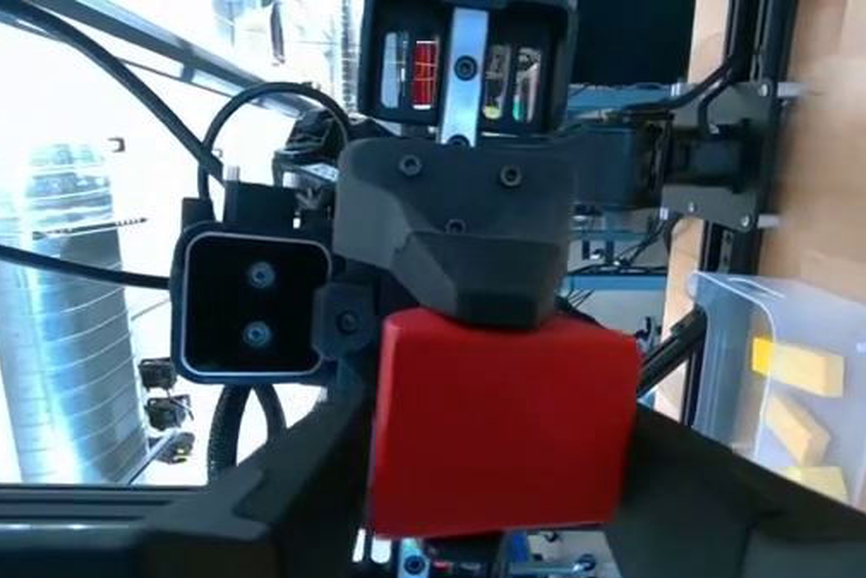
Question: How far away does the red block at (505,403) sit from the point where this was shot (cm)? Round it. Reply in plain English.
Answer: The depth of the red block at (505,403) is 8 centimeters.

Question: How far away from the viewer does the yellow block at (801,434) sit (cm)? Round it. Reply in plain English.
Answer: The range from the camera to the yellow block at (801,434) is 40 centimeters.

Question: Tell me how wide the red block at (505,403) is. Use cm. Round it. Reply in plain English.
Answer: The red block at (505,403) measures 4 centimeters across.

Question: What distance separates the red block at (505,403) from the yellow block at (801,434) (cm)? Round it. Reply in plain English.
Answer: The vector from the red block at (505,403) to the yellow block at (801,434) has a length of 42 centimeters.

